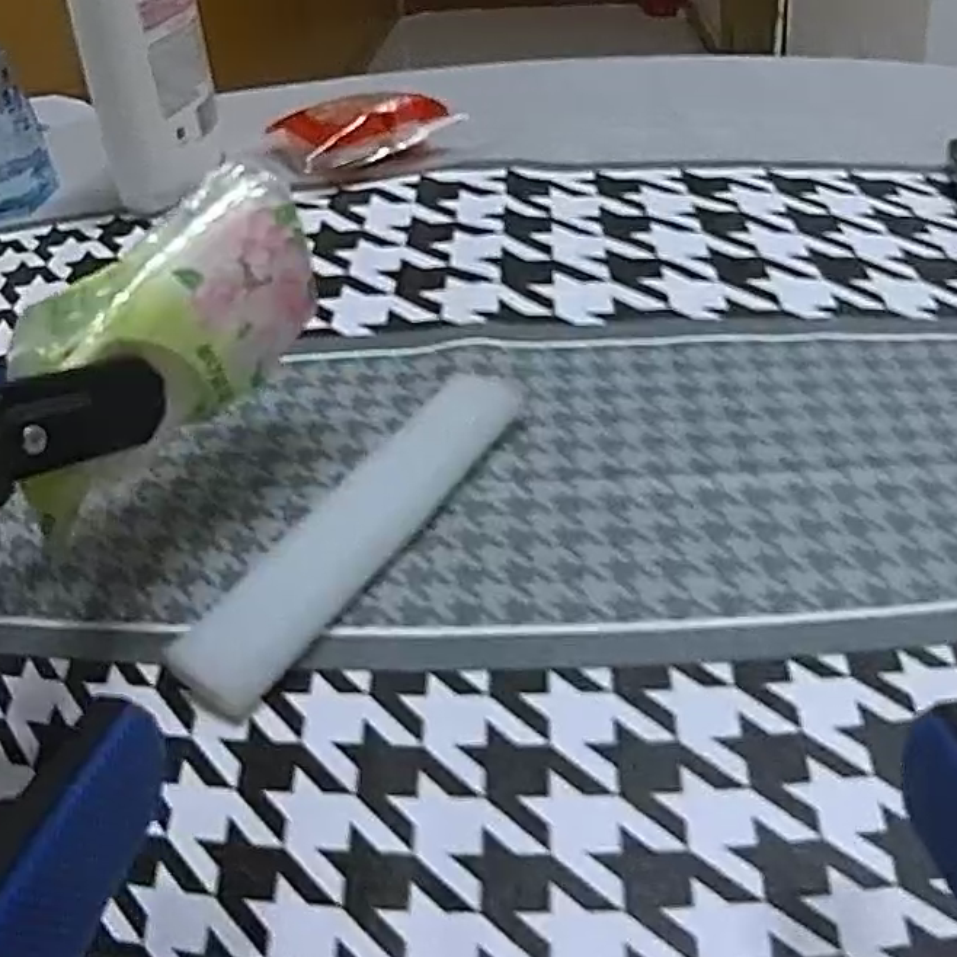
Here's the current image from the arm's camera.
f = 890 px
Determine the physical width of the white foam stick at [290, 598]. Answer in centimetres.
Approx. 2.1 centimetres
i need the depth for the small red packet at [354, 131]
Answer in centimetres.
Approx. 35.7 centimetres
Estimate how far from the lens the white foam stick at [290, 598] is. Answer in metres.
Approx. 0.184 metres
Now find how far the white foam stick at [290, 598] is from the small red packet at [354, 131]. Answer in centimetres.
Approx. 24.2 centimetres
